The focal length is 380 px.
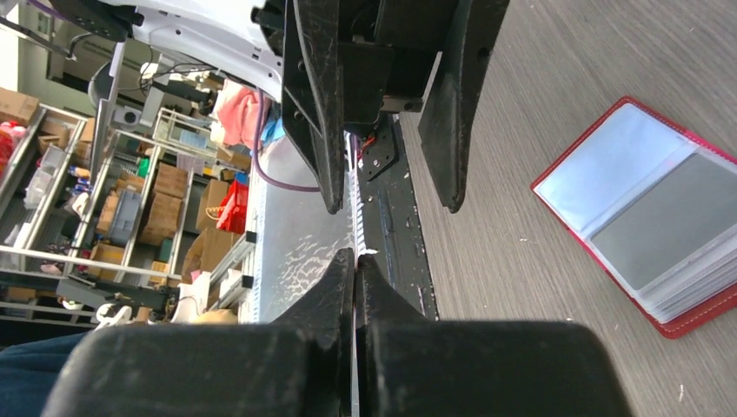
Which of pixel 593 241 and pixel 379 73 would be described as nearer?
pixel 379 73

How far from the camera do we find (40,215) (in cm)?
325.7

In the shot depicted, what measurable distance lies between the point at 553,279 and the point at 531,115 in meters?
0.164

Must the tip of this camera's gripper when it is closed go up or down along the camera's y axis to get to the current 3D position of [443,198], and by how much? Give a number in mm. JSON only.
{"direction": "up", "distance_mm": 26}

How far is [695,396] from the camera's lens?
8.76 inches

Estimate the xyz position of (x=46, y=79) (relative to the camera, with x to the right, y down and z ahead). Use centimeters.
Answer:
(-310.2, -130.7, 363.4)

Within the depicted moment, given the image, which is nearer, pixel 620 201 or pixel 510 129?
pixel 620 201

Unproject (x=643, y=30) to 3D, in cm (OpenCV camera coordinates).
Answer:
(22.9, -14.9, 30.4)

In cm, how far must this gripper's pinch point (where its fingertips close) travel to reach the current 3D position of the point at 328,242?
47.5

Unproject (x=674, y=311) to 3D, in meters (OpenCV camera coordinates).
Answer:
(0.195, 0.062, 0.233)

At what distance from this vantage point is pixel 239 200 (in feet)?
11.100

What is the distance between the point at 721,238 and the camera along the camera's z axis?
8.52 inches

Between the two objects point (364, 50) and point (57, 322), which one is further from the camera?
point (57, 322)

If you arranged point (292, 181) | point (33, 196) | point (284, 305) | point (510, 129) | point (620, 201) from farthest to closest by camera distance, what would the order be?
point (33, 196) → point (292, 181) → point (284, 305) → point (510, 129) → point (620, 201)

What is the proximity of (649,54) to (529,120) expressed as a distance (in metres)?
0.104

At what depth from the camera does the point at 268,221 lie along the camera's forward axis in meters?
0.878

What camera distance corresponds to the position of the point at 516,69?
0.402m

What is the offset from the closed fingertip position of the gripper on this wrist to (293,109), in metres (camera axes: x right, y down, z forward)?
(-0.037, -0.077, 0.066)

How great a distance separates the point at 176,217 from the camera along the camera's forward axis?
12.265 feet

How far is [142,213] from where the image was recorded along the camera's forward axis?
3.655 metres

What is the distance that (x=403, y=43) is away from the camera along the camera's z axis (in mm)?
202

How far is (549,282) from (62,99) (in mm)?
4752

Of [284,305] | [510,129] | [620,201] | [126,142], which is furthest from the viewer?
[126,142]

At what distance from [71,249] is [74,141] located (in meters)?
1.037

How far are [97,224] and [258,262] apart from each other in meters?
3.343

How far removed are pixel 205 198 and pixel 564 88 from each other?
12.531 feet

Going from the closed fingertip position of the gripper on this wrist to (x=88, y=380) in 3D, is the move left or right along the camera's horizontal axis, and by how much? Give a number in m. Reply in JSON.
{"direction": "left", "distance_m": 0.020}
